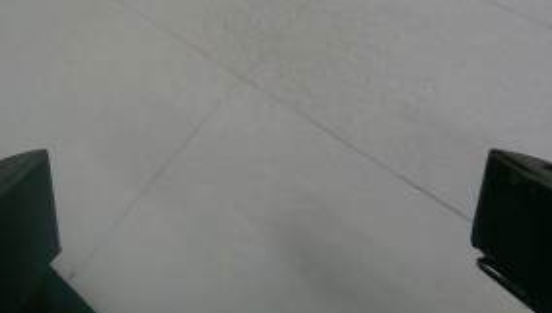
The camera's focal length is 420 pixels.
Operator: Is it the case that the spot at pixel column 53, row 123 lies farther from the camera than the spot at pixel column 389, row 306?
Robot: Yes.
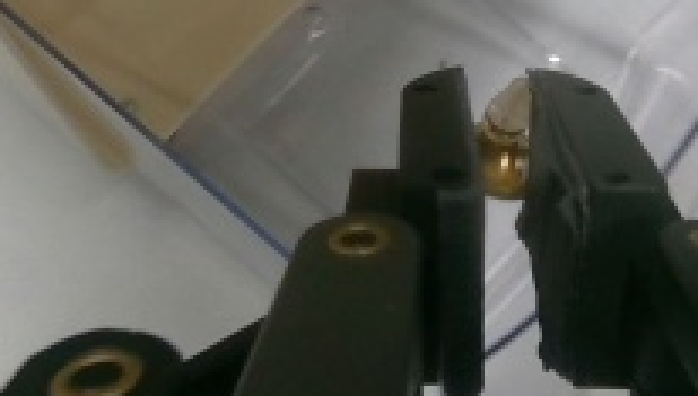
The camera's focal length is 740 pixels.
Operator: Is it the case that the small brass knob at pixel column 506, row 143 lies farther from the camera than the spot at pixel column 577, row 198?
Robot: Yes.
